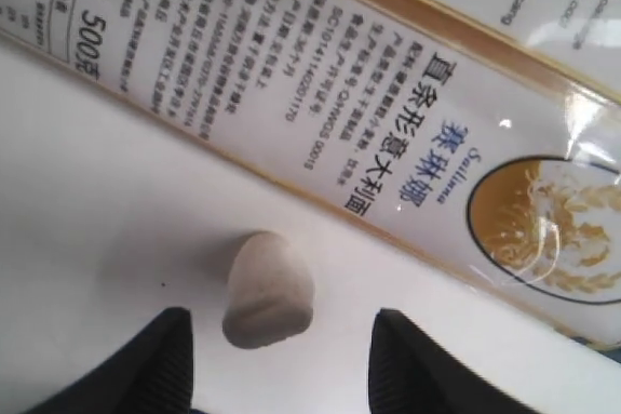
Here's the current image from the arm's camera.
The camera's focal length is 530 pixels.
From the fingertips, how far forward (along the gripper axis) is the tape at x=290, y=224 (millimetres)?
I can't tell, because I don't see any tape.
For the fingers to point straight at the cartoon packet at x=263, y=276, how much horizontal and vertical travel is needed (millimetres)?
I can't see the cartoon packet here.
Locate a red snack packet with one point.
I don't see a red snack packet.
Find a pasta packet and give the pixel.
x=362, y=130
